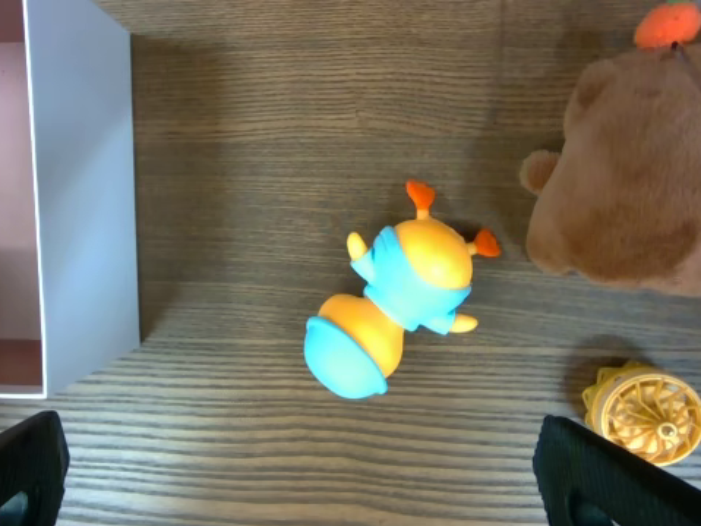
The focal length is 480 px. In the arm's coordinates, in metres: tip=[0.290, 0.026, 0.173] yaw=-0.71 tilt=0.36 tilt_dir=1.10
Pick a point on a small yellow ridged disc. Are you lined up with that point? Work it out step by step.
Small yellow ridged disc: at (646, 409)
Where the gripper would land: (332, 307)
Offset right in the picture ≈ 0.161 m
Offset up in the picture ≈ -0.051 m
Picture right, in the arm's axes = (cos(yaw), sin(yaw)) = (cos(-0.71), sin(-0.71)) = (0.758, -0.652)
Picture up, in the arm's axes = (-sin(yaw), cos(yaw)) = (0.652, 0.758)
Move = offset right · picture right + offset up · picture up = 0.161 · (0.758, -0.652) + (-0.051) · (0.652, 0.758) = (0.089, -0.144) m
New position = tip + move = (0.290, 0.026) + (0.089, -0.144) = (0.379, -0.118) m
Distance to move = √(0.089² + (-0.144)²) = 0.169 m
Lined up (within 0.02 m)? 0.169 ≥ 0.02, so no
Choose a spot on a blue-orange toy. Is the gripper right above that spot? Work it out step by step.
Blue-orange toy: at (414, 268)
Where the gripper would land: (332, 307)
Offset right in the picture ≈ 0.040 m
Offset up in the picture ≈ 0.021 m
Picture right, in the arm's axes = (cos(yaw), sin(yaw)) = (cos(-0.71), sin(-0.71)) = (0.758, -0.652)
Picture up, in the arm's axes = (-sin(yaw), cos(yaw)) = (0.652, 0.758)
Move = offset right · picture right + offset up · picture up = 0.040 · (0.758, -0.652) + 0.021 · (0.652, 0.758) = (0.044, -0.010) m
New position = tip + move = (0.290, 0.026) + (0.044, -0.010) = (0.334, 0.016) m
Distance to move = √(0.044² + (-0.010)²) = 0.045 m
Lined up (within 0.02 m)? 0.045 ≥ 0.02, so no
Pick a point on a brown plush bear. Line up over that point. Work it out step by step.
Brown plush bear: at (654, 219)
Where the gripper would land: (332, 307)
Offset right in the picture ≈ 0.127 m
Offset up in the picture ≈ 0.045 m
Picture right, in the arm's axes = (cos(yaw), sin(yaw)) = (cos(-0.71), sin(-0.71)) = (0.758, -0.652)
Picture up, in the arm's axes = (-sin(yaw), cos(yaw)) = (0.652, 0.758)
Move = offset right · picture right + offset up · picture up = 0.127 · (0.758, -0.652) + 0.045 · (0.652, 0.758) = (0.126, -0.049) m
New position = tip + move = (0.290, 0.026) + (0.126, -0.049) = (0.416, -0.023) m
Distance to move = √(0.126² + (-0.049)²) = 0.135 m
Already lined up (within 0.02 m)? 0.135 ≥ 0.02, so no
